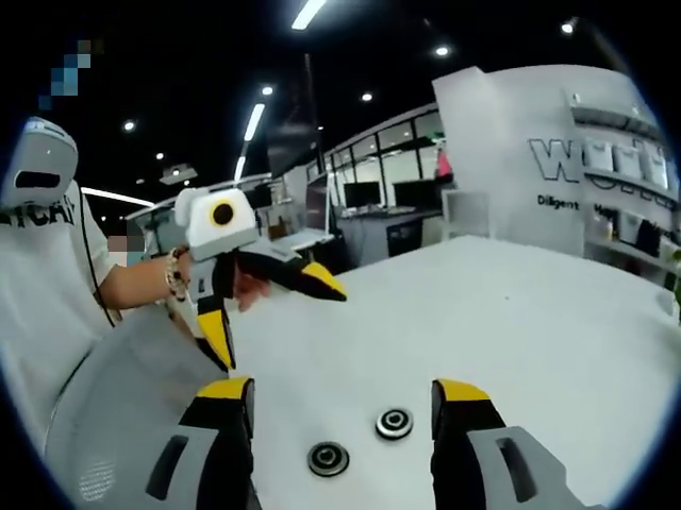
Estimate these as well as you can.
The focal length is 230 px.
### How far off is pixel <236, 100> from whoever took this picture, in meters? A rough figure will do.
Pixel <236, 100> sits about 2.24 meters away.

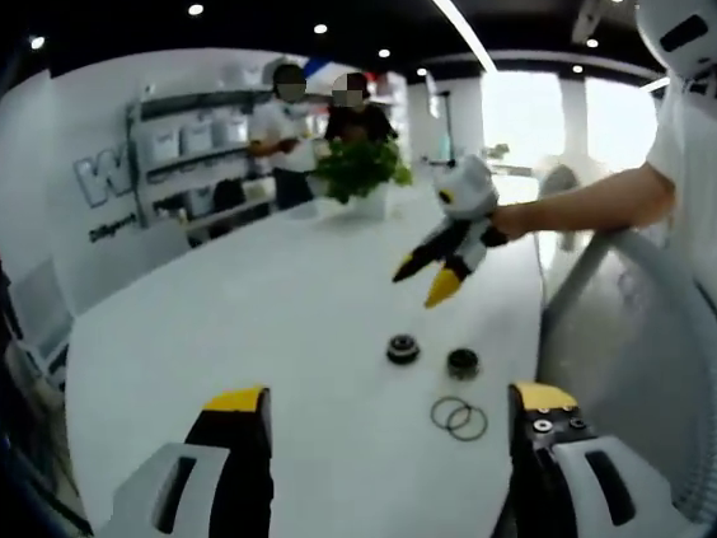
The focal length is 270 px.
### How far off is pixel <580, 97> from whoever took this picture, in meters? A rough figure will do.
Pixel <580, 97> sits about 2.83 meters away.

